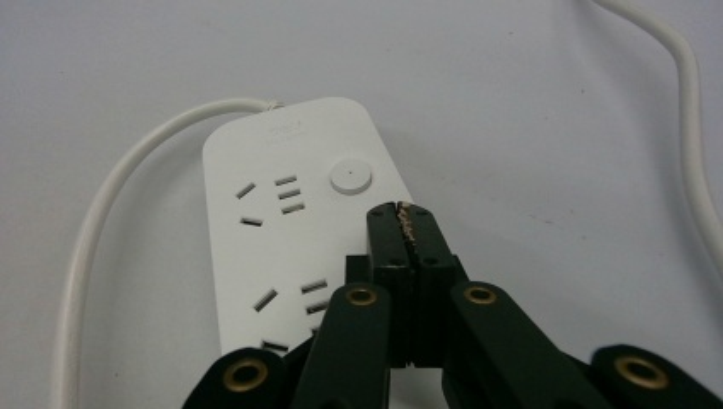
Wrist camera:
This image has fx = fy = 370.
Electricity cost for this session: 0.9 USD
Estimate the camera's range to pixel 33,149. [centimeters] -> 18.9 centimeters
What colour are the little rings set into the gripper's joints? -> Brass or gold
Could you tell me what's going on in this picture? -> A black robotic gripper is positioned over a white power strip with a round button, lying on a pale surface with a white cable curving on either side.
How far into the scene is the round switch at pixel 352,178, counting from the camera (centimeters)? -> 12.9 centimeters
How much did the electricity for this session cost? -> The electricity for this session cost 0.9 USD.
